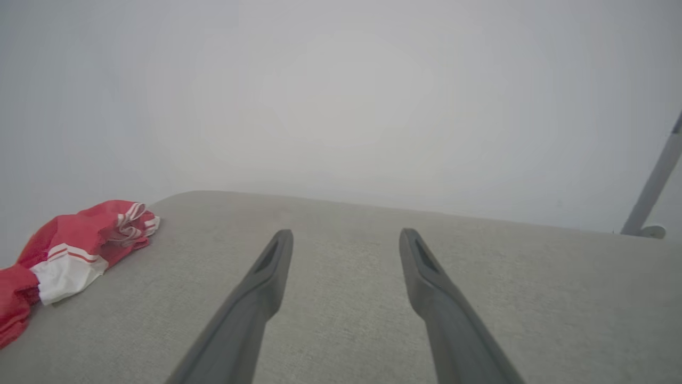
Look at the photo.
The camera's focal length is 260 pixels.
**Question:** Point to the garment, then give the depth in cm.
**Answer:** (80, 246), 36.5 cm

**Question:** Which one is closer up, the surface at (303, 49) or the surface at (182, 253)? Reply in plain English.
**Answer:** That's the surface at (182, 253).

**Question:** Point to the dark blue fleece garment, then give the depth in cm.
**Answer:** This image doesn't seem to have a dark blue fleece garment in it.

